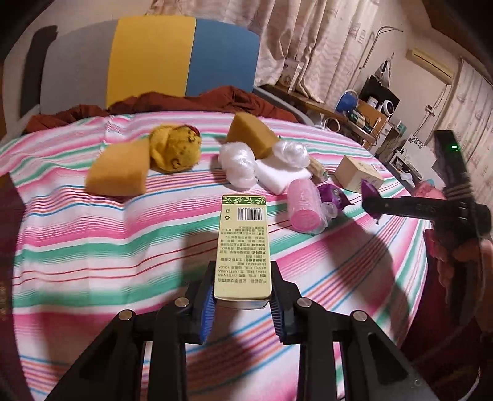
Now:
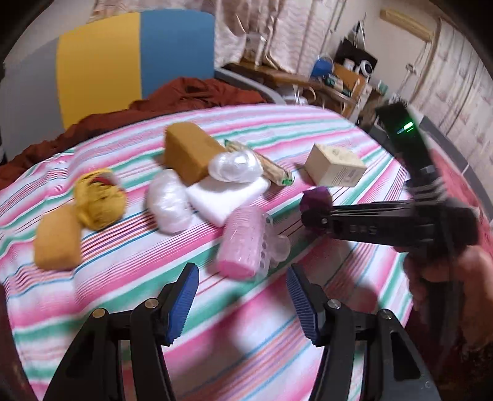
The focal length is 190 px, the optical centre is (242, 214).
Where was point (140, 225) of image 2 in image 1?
[209, 178]
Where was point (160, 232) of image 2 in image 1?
[227, 186]
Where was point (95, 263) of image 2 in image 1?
[160, 195]
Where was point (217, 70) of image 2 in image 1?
[256, 89]
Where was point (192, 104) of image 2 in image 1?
[238, 111]
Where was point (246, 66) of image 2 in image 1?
[281, 90]
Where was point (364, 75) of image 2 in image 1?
[385, 114]
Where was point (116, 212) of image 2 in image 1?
[191, 160]
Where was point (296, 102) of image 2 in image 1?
[323, 129]
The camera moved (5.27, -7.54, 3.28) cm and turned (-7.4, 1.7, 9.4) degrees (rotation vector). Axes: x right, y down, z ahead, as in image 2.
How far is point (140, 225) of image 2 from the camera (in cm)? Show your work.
Same point in image 1: (209, 178)
Lens distortion: too large to triangulate
Estimated depth ≈ 18.0 cm
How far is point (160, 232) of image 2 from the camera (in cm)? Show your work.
Same point in image 1: (227, 186)
Lens distortion: too large to triangulate
Estimated depth ≈ 18.0 cm
